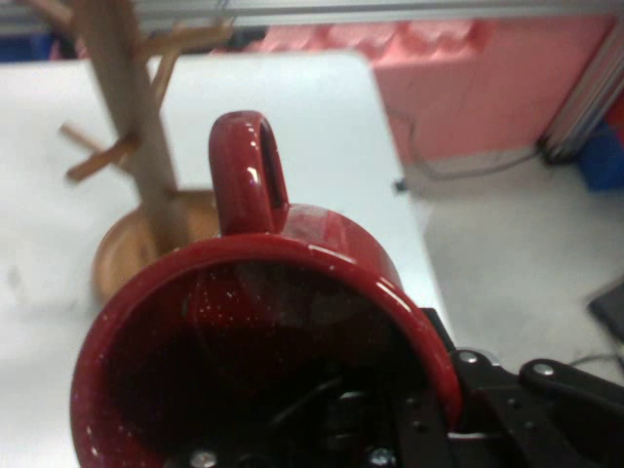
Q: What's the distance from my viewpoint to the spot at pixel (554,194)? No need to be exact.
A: 1.36 m
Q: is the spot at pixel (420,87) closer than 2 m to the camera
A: Yes
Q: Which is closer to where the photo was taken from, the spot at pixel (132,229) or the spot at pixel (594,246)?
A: The spot at pixel (132,229)
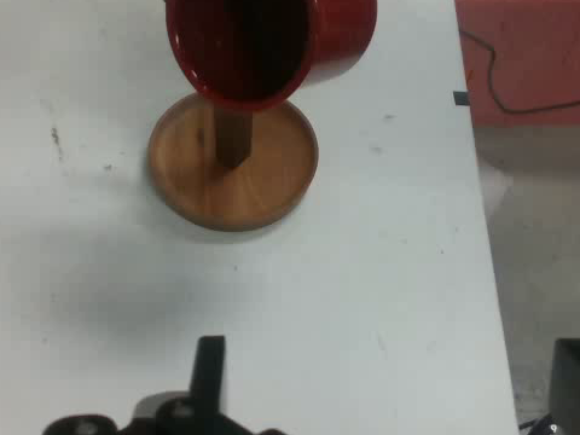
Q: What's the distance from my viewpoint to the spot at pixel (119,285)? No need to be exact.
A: 0.58 m
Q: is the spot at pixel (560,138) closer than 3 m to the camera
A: Yes
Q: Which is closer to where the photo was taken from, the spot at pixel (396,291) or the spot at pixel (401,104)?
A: The spot at pixel (396,291)
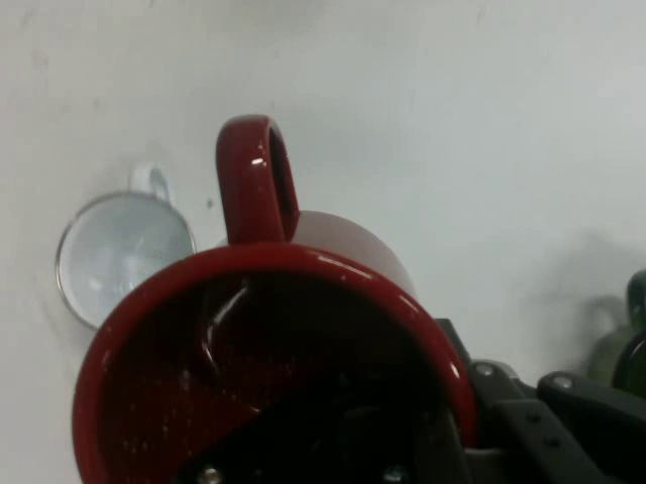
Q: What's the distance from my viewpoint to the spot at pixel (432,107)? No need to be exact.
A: 0.43 m
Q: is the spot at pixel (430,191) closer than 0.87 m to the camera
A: Yes
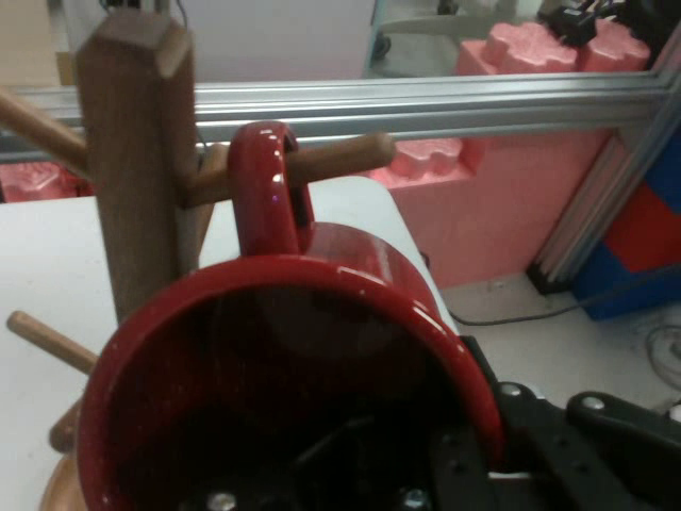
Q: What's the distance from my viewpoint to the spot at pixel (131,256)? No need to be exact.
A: 0.19 m
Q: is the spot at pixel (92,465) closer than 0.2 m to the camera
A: Yes
